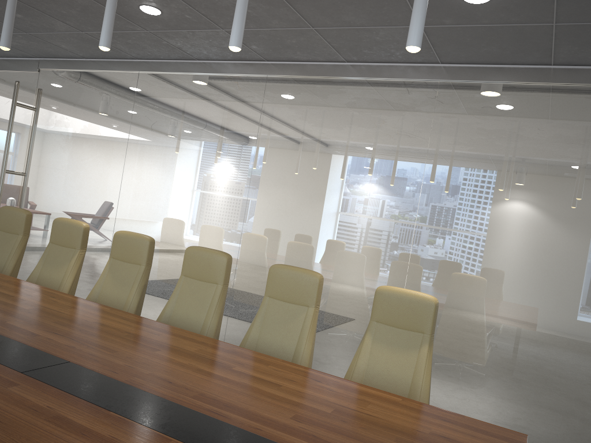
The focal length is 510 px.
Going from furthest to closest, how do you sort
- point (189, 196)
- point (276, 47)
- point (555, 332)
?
point (189, 196), point (276, 47), point (555, 332)

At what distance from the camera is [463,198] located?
496 cm

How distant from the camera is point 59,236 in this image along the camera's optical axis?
4802 mm

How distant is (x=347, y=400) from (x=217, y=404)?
693 millimetres

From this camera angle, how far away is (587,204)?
450cm

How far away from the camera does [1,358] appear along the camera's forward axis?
7.84 ft

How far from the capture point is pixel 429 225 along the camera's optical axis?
16.7 ft

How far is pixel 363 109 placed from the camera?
5458 millimetres

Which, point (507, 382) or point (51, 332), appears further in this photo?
point (507, 382)

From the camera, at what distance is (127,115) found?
6.92 meters

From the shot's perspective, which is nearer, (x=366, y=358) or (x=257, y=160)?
(x=366, y=358)

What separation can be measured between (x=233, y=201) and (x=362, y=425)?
13.5 ft

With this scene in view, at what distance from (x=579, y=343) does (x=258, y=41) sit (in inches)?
164

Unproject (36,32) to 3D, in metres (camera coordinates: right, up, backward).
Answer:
(-3.20, 2.34, -6.32)

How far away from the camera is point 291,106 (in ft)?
19.2

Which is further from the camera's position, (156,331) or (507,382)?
(507,382)

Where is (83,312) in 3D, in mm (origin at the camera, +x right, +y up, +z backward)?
(-1441, -618, -3477)

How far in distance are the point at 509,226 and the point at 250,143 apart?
3001 mm

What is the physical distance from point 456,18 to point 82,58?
547 centimetres

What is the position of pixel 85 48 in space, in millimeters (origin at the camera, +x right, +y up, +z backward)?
(-2758, 2274, -6709)

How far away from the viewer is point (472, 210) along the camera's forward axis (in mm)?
4913

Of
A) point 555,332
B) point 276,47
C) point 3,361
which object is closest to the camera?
point 3,361

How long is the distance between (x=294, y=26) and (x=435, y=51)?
1.33 metres
